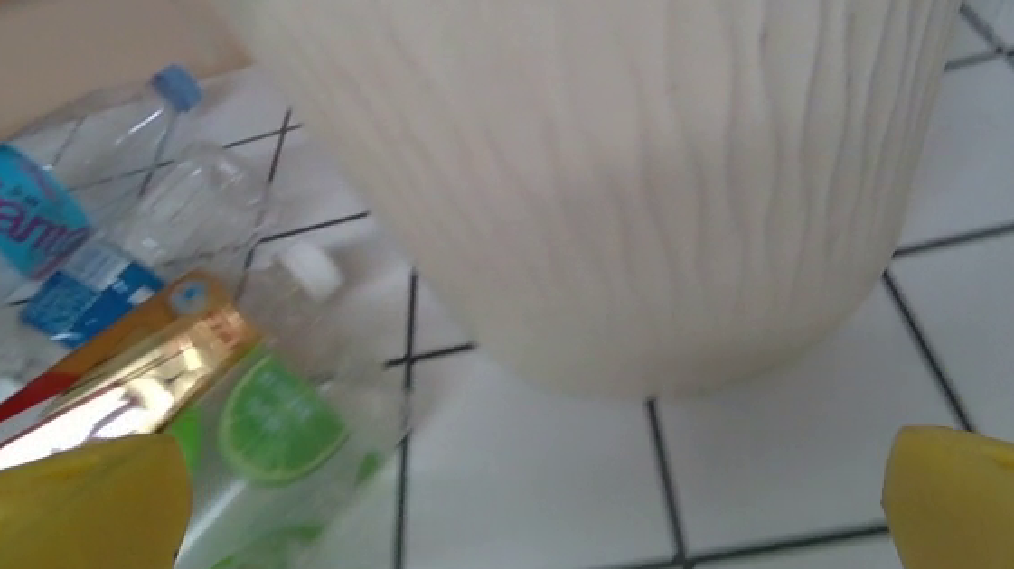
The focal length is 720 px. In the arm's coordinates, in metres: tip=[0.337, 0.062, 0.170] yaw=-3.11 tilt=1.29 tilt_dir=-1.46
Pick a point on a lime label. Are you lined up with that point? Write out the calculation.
Lime label: pixel (277, 425)
Where the gripper would land if lowered vertically: below the picture
Offset right in the picture: about -0.120 m
Offset up in the picture: about 0.083 m
Picture right, in the arm's axes = (cos(yaw), sin(yaw)) = (cos(-3.11), sin(-3.11)) = (-1.000, -0.032)
Picture up, in the arm's axes = (-sin(yaw), cos(yaw)) = (0.032, -1.000)
Move = offset right * picture right + offset up * picture up = -0.120 * (-1.000, -0.032) + 0.083 * (0.032, -1.000) = (0.123, -0.079) m
New position = tip + move = (0.337, 0.062) + (0.123, -0.079) = (0.460, -0.017) m
Length of the move = sqrt(0.123^2 + (-0.079)^2) = 0.146 m
Lined up (within 0.02 m)? 0.146 >= 0.02, so no
